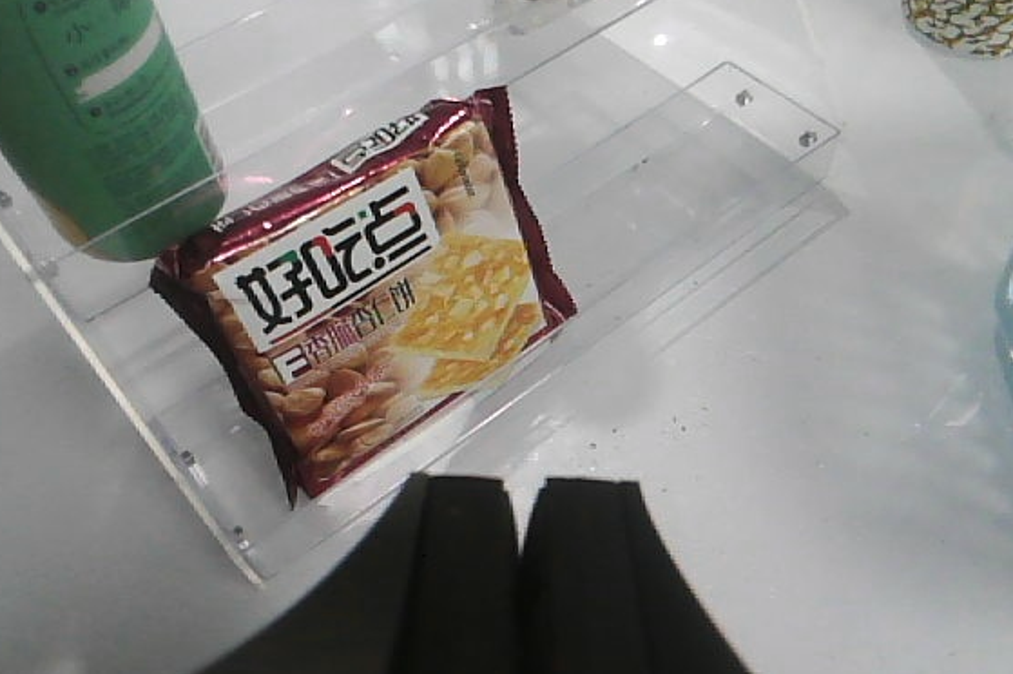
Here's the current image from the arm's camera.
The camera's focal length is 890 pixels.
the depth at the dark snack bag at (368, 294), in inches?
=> About 13.0 in.
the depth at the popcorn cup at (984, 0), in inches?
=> About 19.5 in.
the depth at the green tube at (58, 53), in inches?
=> About 10.3 in.
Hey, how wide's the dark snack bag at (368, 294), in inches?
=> About 5.3 in.
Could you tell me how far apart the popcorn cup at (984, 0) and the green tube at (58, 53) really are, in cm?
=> About 46.7 cm.
